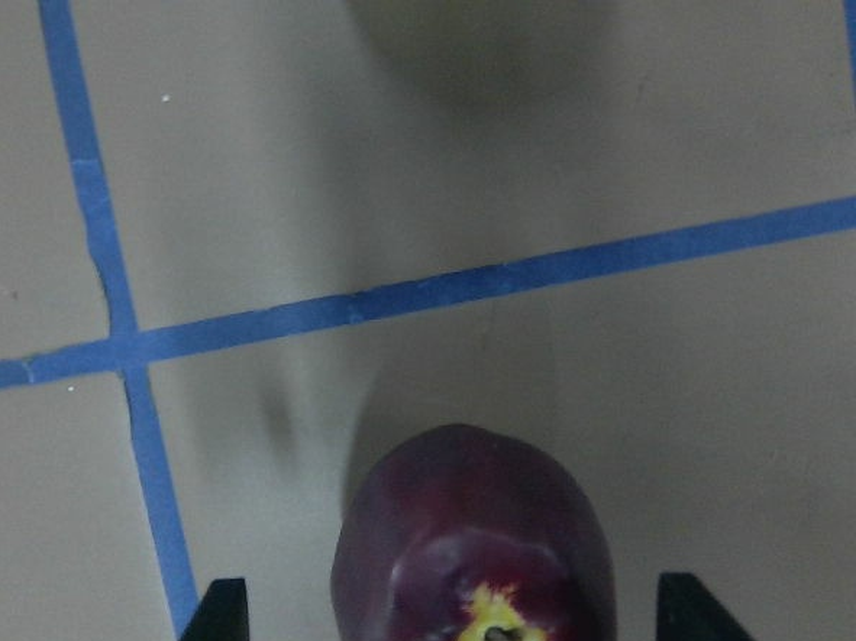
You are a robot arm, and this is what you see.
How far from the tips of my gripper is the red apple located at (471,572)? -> Around 17 millimeters.
